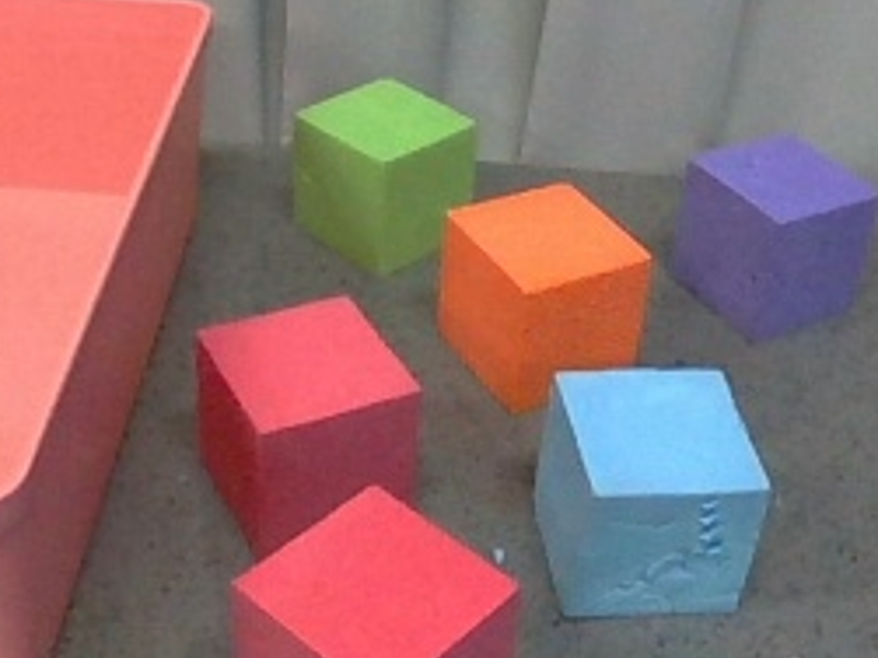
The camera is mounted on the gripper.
Treating the picture as a map oriented with south at the top, which is further south: the red cube seen at (376, 631) or the purple cube seen at (771, 229)? Answer: The purple cube
Would nudging the purple cube seen at (771, 229) rightward in the camera's view give it more room from the red cube seen at (376, 631)? Answer: Yes
If the camera may only move in a straight line, which of the purple cube seen at (771, 229) or the red cube seen at (376, 631) is the shorter trip to bump? Answer: The red cube
An instruction says 'move ___ from the red cube seen at (376, 631) to reach the purple cube seen at (771, 229)' in the camera's view. Which word would make it wrong, right or left? Answer: Left
A scan reads the image's pixels row by row starting from the top. Which does it reach first, the purple cube seen at (771, 229) or the red cube seen at (376, 631)? Answer: The purple cube
Relative to the red cube seen at (376, 631), does the purple cube seen at (771, 229) belong to the background or the foreground of the shot? Answer: The background
